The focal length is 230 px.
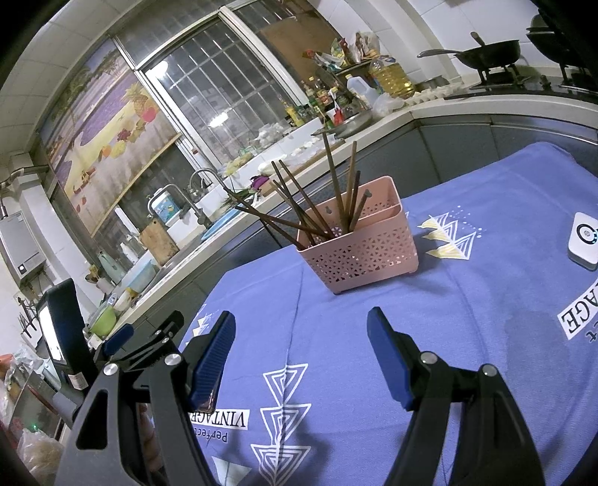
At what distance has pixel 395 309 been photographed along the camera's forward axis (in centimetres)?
28.7

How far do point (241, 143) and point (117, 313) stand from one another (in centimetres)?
135.2

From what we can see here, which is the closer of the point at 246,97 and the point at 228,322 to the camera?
the point at 228,322

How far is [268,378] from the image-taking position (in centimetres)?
31.7

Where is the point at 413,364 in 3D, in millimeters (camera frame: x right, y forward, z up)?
(43, 73, -41)

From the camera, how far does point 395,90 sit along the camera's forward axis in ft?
2.737

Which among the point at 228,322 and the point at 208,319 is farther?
the point at 208,319

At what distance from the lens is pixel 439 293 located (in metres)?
0.258

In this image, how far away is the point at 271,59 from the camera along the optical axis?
1019mm

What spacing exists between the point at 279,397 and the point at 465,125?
870 mm

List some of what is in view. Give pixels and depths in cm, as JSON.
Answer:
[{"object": "cloth", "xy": [467, 299], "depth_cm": 22.4}]

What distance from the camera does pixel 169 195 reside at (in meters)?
1.192

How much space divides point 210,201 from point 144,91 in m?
0.937

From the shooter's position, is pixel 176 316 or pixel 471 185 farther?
pixel 471 185

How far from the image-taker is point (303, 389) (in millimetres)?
271

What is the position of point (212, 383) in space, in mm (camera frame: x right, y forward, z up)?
(-37, 81, -54)

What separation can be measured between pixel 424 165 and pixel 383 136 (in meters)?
0.231

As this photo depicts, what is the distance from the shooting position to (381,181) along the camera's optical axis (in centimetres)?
32.4
